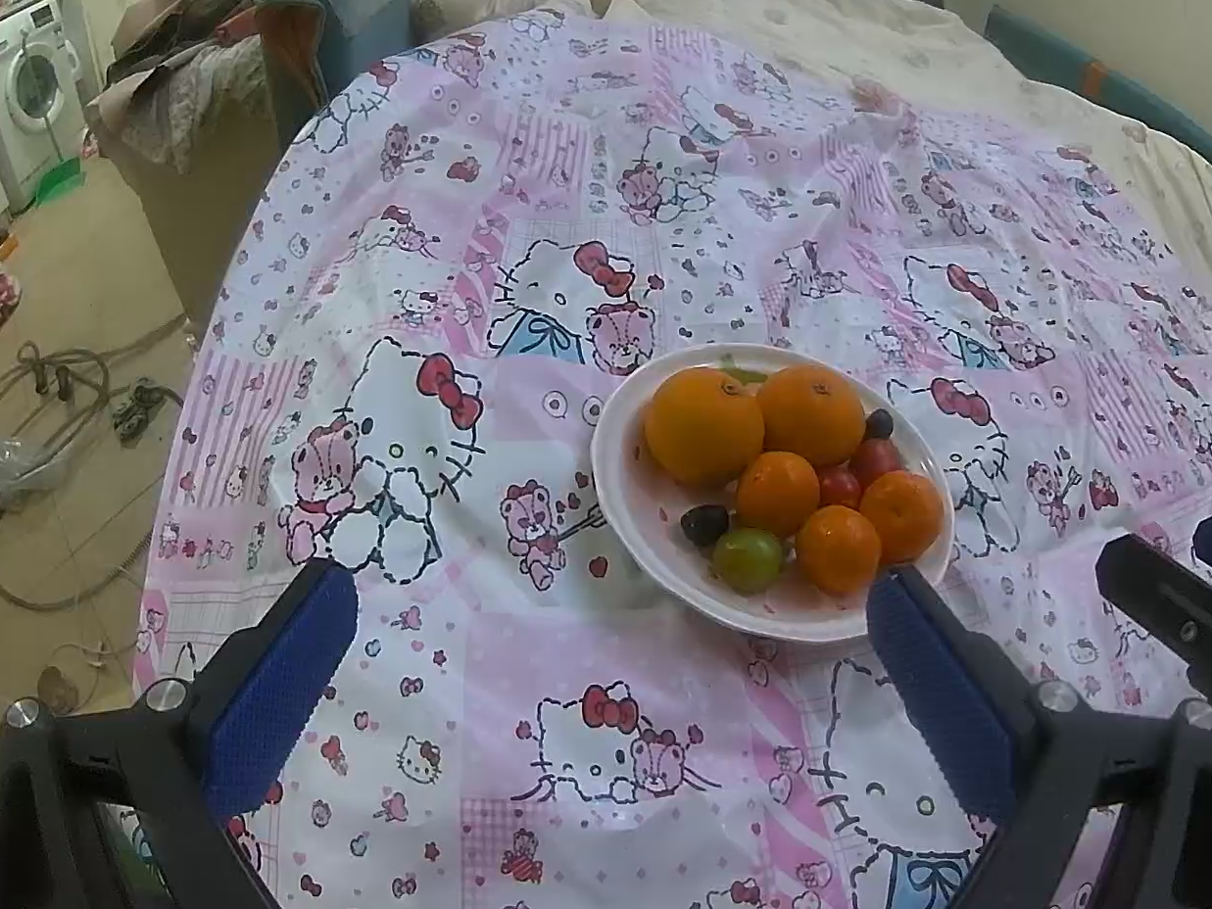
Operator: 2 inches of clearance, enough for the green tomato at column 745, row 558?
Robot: Yes
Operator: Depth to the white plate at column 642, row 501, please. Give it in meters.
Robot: About 0.296 meters
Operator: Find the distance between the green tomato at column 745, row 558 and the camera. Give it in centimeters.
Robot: About 26.4 centimeters
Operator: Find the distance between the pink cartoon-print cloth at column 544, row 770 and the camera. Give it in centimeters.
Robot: About 19.8 centimeters
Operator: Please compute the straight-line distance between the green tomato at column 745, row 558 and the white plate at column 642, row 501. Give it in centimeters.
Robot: About 6.0 centimeters
